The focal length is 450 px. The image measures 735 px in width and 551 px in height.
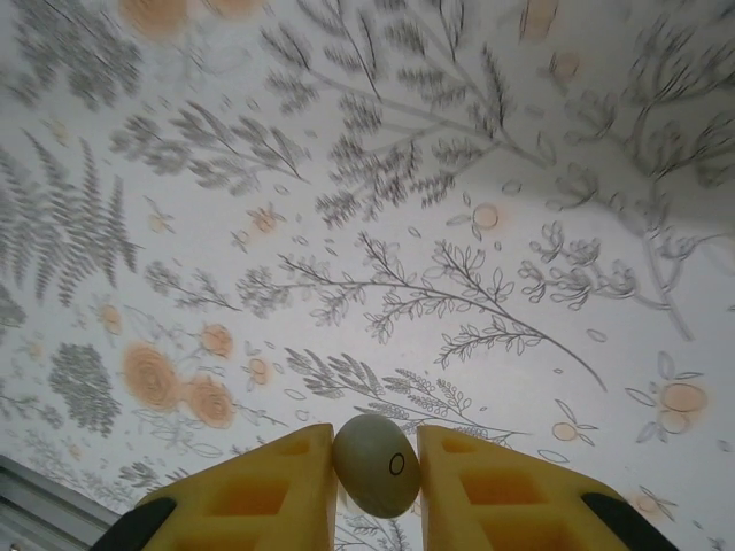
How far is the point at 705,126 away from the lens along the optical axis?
0.14 metres

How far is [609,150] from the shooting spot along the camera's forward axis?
5.78 inches

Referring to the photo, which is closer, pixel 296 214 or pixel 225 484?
pixel 225 484

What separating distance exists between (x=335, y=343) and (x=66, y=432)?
0.22 meters

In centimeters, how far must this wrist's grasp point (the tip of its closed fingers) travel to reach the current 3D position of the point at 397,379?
10.3

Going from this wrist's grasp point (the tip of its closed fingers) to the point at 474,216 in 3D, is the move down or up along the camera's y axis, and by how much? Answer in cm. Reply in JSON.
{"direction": "up", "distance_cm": 5.8}

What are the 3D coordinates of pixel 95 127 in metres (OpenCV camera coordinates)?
(-0.138, -0.074, 0.222)

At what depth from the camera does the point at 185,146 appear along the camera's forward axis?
0.21 meters

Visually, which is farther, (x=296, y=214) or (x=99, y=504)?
(x=99, y=504)

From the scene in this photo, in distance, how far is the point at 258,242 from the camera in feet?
0.67

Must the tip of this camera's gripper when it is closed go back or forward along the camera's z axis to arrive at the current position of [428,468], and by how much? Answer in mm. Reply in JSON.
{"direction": "back", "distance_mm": 20}

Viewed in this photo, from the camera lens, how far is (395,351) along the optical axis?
192mm

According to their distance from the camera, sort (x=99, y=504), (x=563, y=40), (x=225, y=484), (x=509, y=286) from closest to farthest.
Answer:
(x=225, y=484) → (x=563, y=40) → (x=509, y=286) → (x=99, y=504)

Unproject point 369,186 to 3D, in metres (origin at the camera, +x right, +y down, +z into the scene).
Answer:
(-0.001, -0.035, 0.179)

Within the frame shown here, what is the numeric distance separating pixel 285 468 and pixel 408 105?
13.6 cm

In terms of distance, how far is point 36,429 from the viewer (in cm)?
30.4

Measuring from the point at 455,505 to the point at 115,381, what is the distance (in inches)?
10.28

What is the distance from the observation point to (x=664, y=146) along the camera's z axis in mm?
141

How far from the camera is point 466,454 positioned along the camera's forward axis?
7.6cm

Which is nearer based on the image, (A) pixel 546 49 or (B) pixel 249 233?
(A) pixel 546 49

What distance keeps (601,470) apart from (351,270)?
0.13 metres

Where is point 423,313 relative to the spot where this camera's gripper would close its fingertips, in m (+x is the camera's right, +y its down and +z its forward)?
(0.020, -0.020, 0.091)

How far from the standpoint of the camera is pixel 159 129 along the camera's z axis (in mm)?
209

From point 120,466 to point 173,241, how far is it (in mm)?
162

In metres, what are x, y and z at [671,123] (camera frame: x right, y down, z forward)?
(0.094, -0.048, 0.139)

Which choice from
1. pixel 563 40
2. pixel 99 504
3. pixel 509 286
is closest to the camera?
pixel 563 40

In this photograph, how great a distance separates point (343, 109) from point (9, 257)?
0.24 meters
